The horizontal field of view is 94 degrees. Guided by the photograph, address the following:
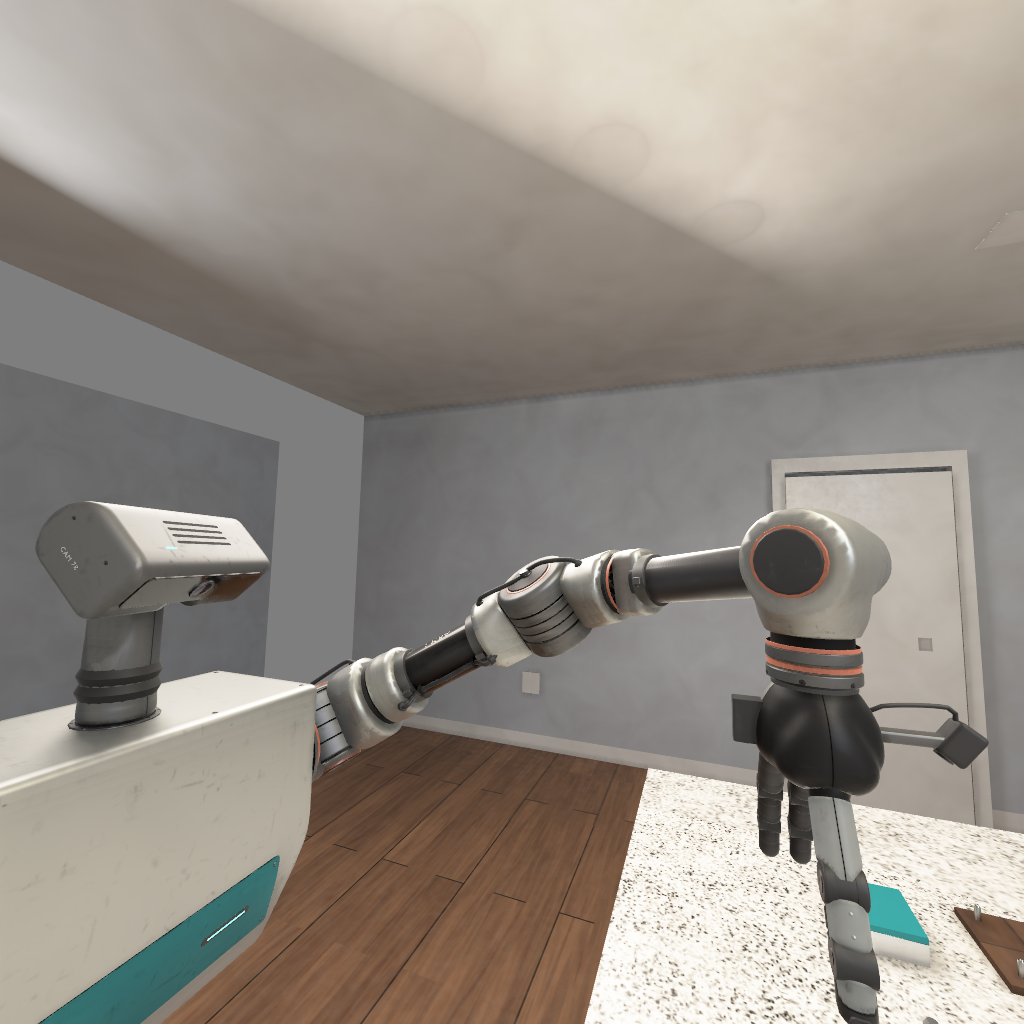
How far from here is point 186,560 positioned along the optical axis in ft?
1.398

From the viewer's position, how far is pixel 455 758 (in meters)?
3.730

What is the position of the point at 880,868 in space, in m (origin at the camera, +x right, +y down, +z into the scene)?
(0.798, 0.772, 1.029)

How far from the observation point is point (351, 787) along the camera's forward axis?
323.5 centimetres

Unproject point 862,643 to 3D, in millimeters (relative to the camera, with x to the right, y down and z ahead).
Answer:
(2282, 856, 3096)

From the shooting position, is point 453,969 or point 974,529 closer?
point 453,969

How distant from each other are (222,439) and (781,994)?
617.0cm

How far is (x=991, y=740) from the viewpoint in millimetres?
2912

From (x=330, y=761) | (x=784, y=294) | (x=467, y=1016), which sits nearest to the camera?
(x=330, y=761)

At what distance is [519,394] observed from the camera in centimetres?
416.7

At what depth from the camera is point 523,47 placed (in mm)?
1327

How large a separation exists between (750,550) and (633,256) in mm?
2282

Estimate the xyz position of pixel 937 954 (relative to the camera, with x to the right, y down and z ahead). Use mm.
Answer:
(720, 749, 805)

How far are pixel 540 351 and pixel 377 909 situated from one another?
321.3cm

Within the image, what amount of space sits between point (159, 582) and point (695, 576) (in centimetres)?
47.9

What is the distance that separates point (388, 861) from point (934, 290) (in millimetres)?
4089

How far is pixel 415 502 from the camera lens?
15.075ft

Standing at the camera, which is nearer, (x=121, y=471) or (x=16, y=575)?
(x=16, y=575)

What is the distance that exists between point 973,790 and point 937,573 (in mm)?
1299

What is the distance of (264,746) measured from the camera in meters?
0.516

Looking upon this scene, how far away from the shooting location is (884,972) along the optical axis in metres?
0.767

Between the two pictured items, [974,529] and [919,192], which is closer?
[919,192]

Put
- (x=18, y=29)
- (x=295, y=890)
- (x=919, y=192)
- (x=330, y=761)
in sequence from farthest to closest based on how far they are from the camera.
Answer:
(x=295, y=890) → (x=919, y=192) → (x=18, y=29) → (x=330, y=761)
